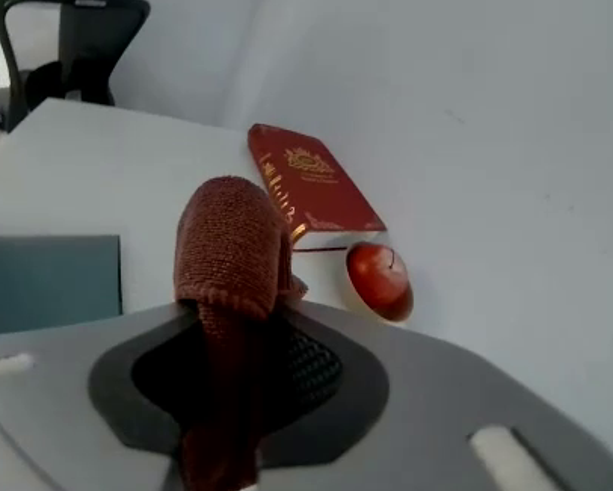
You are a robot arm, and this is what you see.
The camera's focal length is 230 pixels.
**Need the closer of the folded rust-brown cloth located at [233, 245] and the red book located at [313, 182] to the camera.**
the folded rust-brown cloth

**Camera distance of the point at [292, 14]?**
about 57.0 cm

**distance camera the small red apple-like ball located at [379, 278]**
about 28.5 cm

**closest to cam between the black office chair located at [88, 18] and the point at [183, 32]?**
the black office chair located at [88, 18]

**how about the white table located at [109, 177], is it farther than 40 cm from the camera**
no

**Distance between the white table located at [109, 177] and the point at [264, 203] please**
about 27.7 cm

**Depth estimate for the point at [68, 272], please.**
about 14.0 cm

